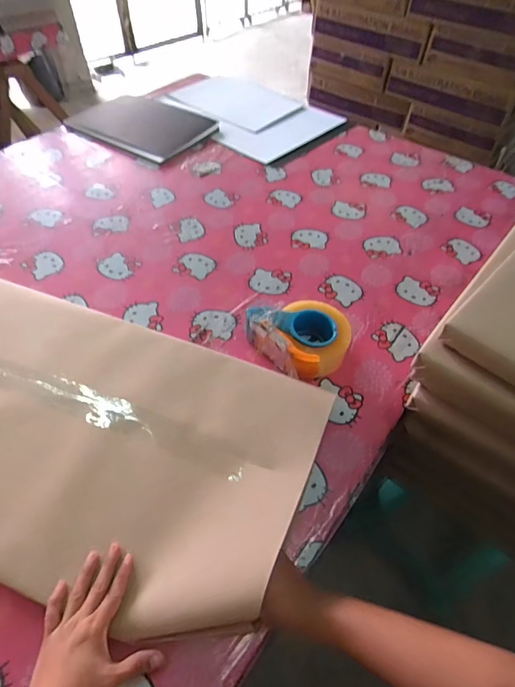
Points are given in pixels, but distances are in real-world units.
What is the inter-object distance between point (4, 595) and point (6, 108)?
2157mm

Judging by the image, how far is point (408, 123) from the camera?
5.954ft

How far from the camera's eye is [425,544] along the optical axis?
3.970 ft

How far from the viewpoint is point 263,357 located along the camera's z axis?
0.706 meters

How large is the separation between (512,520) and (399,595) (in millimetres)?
738

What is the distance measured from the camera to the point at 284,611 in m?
0.455

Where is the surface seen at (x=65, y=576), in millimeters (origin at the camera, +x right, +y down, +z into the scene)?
(-218, 264, 465)

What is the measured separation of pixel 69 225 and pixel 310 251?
0.539 m

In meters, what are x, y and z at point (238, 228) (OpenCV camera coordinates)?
(-0.043, -0.259, 0.935)

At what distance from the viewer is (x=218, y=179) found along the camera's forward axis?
3.479ft

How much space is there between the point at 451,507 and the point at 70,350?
0.738m

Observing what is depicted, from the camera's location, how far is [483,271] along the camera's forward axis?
66.9cm

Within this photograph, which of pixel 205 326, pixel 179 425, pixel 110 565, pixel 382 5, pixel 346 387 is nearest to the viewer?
pixel 110 565

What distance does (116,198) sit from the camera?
3.264 feet

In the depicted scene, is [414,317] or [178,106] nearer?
[414,317]

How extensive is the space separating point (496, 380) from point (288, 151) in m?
0.882

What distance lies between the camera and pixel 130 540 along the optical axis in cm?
48.7

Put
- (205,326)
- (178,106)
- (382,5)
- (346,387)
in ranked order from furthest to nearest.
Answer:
1. (382,5)
2. (178,106)
3. (205,326)
4. (346,387)

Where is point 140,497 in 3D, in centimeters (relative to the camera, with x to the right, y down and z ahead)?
(-14.6, 19.3, 51.6)

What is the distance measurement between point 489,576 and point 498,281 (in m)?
0.965

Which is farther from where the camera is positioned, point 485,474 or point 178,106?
point 178,106

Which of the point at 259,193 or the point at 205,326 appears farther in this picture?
the point at 259,193
